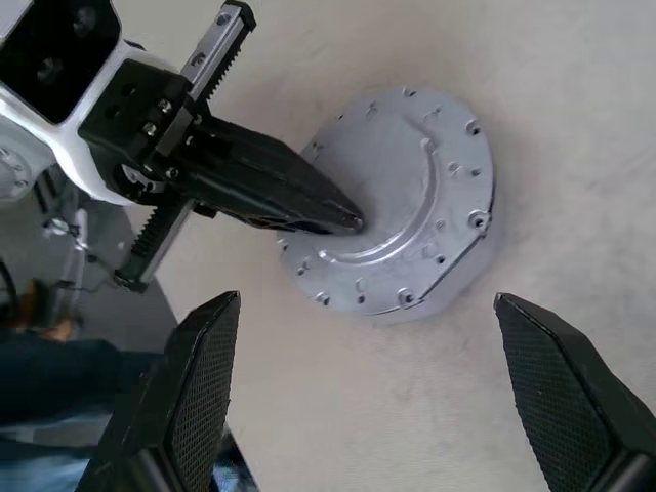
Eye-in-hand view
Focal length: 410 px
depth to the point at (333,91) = 23.0 centimetres
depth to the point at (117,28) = 13.6 centimetres
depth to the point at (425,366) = 16.2 centimetres
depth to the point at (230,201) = 14.2 centimetres
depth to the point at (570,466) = 6.8 centimetres
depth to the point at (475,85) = 18.5 centimetres
